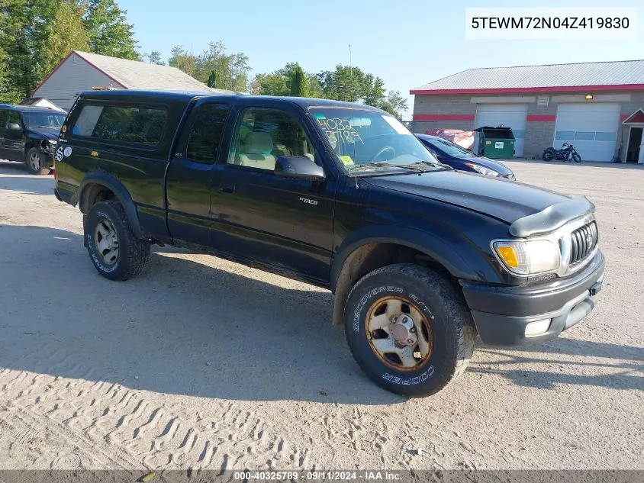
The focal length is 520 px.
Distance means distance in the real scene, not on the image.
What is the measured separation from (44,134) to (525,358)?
13988 mm

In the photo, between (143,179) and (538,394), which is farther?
(143,179)

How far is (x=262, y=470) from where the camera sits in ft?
9.09

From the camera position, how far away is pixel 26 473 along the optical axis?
106 inches

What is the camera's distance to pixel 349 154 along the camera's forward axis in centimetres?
408

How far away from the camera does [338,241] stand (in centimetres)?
382

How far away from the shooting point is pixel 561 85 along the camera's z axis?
113 ft

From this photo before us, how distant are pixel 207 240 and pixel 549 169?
78.7 feet

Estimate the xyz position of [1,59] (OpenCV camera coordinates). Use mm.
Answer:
(-22499, -12820, 36544)

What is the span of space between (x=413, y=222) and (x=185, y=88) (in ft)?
108

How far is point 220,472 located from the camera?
9.01 feet

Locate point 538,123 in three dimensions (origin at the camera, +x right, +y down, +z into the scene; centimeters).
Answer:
(1486, -813, 3576)

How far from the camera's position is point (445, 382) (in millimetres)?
3360

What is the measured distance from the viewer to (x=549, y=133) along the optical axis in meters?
35.3

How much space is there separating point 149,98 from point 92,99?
1.06m

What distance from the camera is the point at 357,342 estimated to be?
3.72 m

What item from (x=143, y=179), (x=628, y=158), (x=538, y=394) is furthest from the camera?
(x=628, y=158)

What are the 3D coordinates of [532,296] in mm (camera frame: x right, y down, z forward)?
(1256, 328, 3108)

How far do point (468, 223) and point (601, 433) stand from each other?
1514 mm

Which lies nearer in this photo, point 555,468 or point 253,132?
point 555,468

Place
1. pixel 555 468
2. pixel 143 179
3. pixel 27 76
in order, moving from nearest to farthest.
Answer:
pixel 555 468, pixel 143 179, pixel 27 76

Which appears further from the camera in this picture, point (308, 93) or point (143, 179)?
point (308, 93)

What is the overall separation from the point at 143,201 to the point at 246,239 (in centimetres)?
147
